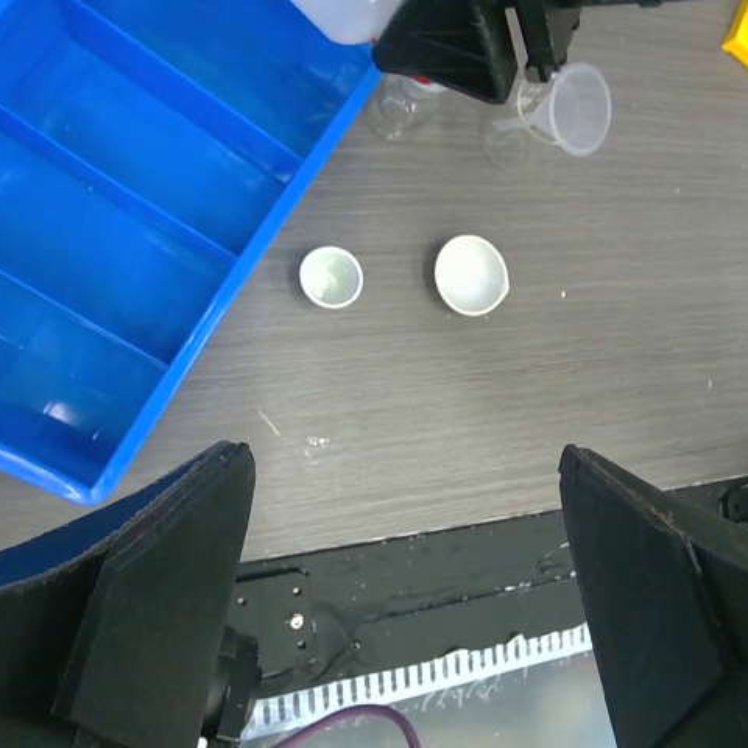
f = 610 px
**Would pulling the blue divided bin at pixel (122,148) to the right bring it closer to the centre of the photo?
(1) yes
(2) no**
(1)

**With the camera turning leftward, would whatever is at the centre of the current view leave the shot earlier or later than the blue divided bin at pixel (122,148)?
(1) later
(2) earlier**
(2)

